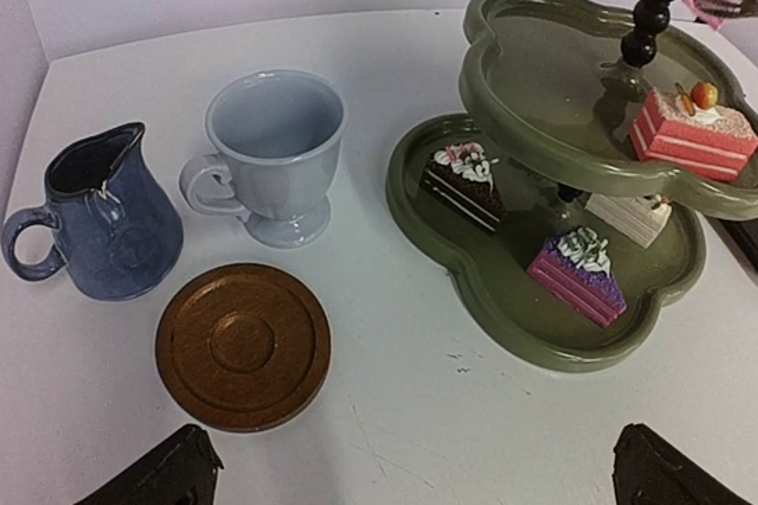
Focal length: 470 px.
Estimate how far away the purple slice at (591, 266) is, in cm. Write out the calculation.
True size ≈ 5.1 cm
Edge pixels: (566, 304), (607, 243)
Size in pixels = sqrt((607 - 566)^2 + (304 - 243)^2) = 73 px
Distance from the camera = focal length * true size / size in pixels = 470 * 5.1 / 73 = 32.8 cm
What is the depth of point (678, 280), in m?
0.344
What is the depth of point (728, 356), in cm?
31.4
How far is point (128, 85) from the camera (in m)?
0.409
